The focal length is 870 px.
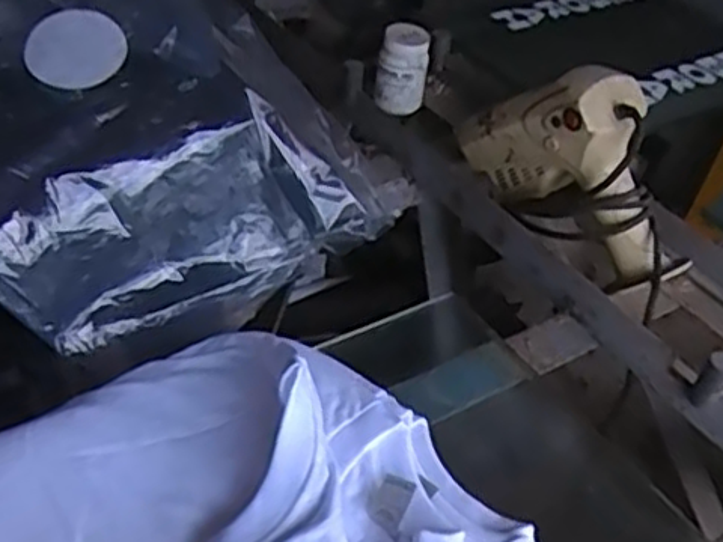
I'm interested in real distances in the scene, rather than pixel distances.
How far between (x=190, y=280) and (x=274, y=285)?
83 mm

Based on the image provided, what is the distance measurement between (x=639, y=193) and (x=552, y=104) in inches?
4.87

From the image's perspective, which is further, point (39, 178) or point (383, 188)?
point (383, 188)

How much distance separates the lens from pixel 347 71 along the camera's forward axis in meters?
1.110

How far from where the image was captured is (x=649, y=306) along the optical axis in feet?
2.782

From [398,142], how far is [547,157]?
0.983 feet

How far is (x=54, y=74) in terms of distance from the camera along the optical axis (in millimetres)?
796

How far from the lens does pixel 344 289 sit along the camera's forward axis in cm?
192.5

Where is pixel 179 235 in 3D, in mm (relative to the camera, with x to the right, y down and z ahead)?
(-169, -33, 803)

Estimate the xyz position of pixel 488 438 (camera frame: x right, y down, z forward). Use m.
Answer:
(0.250, 0.331, 1.713)

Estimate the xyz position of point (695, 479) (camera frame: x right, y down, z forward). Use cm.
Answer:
(34.0, 21.3, 89.2)

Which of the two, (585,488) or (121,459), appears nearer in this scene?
(121,459)

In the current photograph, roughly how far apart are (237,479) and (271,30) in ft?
3.159

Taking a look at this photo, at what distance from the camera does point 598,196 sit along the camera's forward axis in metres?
0.857

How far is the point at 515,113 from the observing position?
0.920 metres

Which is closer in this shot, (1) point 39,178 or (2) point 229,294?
(1) point 39,178

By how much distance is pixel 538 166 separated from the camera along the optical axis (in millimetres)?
916

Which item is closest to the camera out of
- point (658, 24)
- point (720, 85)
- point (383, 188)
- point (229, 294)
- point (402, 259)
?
point (229, 294)

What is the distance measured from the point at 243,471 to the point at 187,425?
0.074 metres

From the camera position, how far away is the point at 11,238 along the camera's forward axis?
71.1cm

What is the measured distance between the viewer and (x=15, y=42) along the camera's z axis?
84.6 cm

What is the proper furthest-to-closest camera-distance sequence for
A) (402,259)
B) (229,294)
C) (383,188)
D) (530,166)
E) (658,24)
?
(402,259)
(658,24)
(383,188)
(530,166)
(229,294)

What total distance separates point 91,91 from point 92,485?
36.5 centimetres
